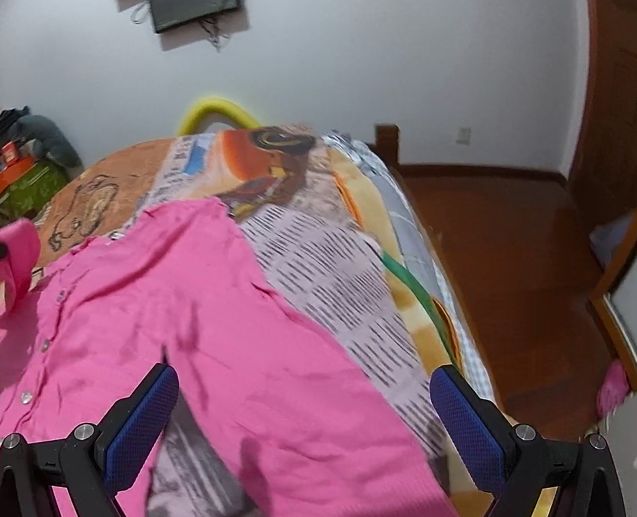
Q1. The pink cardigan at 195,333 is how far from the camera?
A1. I'd estimate 19 centimeters.

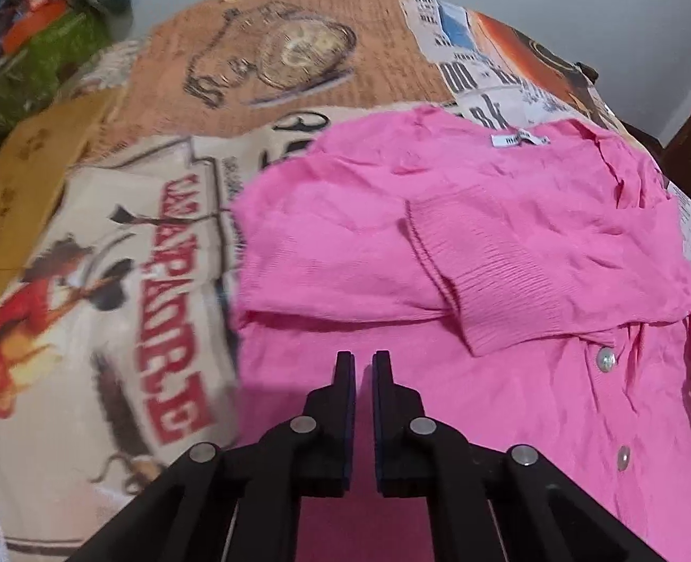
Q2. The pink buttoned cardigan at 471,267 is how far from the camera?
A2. I'd estimate 14 centimeters.

